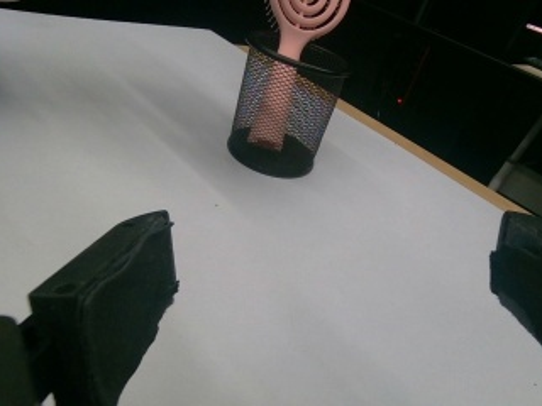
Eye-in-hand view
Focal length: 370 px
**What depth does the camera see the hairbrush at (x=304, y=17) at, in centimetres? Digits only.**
29.7

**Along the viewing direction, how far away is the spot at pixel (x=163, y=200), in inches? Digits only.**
10.1

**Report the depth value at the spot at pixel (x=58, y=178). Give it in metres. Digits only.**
0.251

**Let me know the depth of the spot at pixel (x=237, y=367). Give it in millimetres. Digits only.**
173

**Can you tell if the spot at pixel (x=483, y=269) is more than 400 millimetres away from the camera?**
No

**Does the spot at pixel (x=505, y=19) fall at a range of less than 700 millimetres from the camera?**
No

